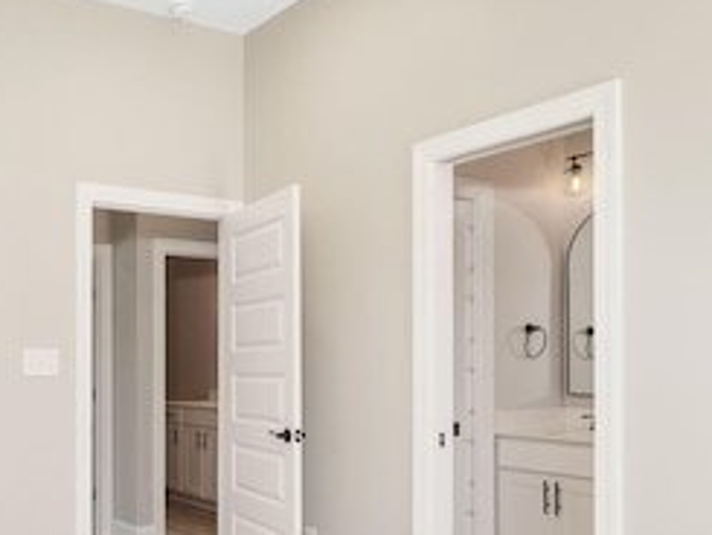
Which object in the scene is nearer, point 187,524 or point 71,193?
point 71,193

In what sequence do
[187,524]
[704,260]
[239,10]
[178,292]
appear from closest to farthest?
1. [704,260]
2. [239,10]
3. [187,524]
4. [178,292]

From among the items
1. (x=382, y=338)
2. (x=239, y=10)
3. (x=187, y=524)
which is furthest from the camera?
(x=187, y=524)

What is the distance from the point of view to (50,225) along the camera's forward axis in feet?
12.2

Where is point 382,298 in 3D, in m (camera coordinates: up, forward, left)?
(-0.15, 3.63, -0.09)

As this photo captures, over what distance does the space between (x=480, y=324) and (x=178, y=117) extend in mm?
1851

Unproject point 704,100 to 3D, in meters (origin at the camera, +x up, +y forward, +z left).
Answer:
(0.45, 2.68, -0.96)

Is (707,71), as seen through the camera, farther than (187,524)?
No

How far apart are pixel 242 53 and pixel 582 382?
2473mm

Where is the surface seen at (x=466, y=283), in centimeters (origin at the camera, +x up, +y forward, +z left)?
(-10, 429, -51)

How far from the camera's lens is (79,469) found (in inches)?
143

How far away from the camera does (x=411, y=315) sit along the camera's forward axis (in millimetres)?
3477

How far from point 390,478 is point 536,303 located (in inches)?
56.4

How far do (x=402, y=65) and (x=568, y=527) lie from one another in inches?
85.9

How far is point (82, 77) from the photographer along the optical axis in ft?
12.8

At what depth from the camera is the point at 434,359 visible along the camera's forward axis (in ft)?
11.2

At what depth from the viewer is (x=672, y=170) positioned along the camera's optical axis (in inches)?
108

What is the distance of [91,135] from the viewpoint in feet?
12.8

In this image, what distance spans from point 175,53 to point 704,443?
3032 millimetres

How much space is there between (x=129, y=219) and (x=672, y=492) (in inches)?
157

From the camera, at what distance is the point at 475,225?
14.2 feet

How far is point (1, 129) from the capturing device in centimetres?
361
